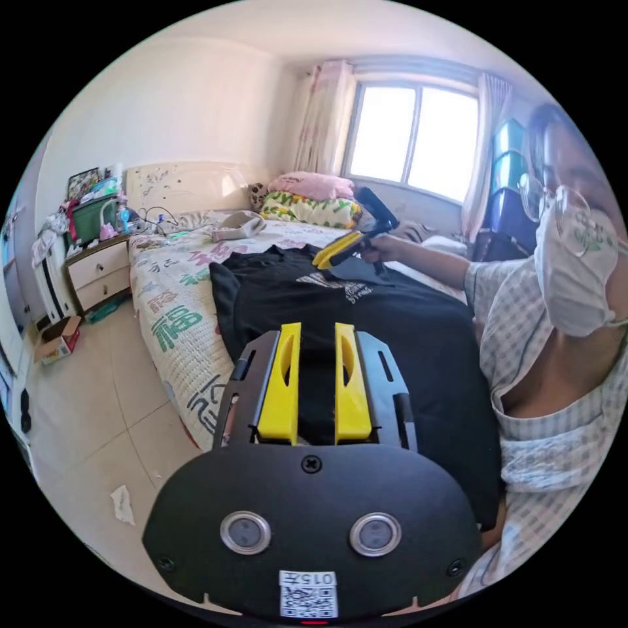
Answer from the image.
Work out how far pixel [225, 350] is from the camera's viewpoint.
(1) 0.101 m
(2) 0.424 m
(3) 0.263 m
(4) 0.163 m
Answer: (3)
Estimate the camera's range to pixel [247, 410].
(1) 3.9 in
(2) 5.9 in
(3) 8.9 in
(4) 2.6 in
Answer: (4)
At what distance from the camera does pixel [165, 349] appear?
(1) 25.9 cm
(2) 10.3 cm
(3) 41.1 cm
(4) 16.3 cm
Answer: (1)
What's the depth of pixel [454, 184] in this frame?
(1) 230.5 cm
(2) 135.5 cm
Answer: (2)
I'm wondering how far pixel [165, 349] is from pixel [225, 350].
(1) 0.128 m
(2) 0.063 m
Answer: (1)
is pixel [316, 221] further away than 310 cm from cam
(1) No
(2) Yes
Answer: (1)
